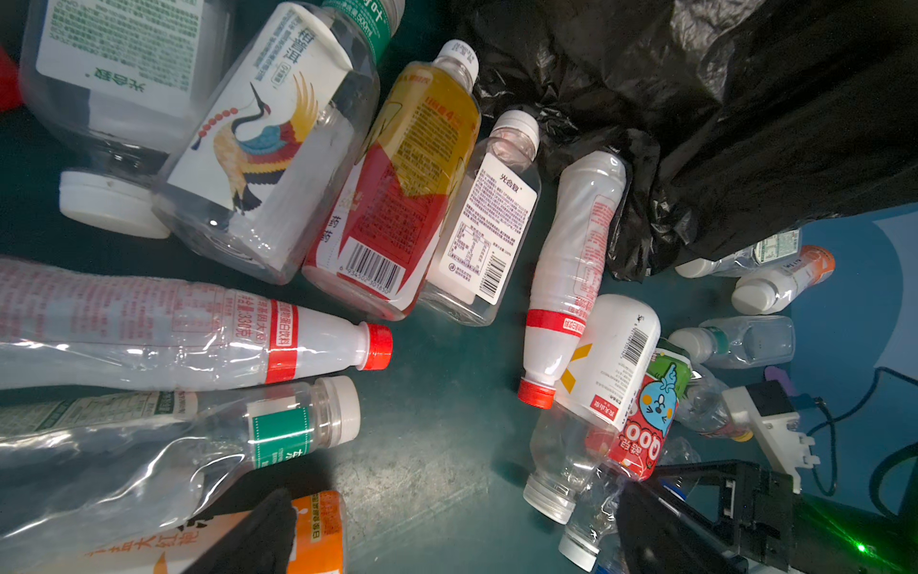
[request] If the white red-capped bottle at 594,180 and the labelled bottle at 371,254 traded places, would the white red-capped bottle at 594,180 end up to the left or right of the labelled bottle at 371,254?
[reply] Left
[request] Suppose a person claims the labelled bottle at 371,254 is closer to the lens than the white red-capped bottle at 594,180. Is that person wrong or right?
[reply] Right
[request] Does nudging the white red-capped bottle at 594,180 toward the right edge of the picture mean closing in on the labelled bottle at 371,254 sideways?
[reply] No
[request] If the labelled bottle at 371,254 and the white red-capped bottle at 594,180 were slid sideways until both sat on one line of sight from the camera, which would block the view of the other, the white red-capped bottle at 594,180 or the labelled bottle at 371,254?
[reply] The labelled bottle
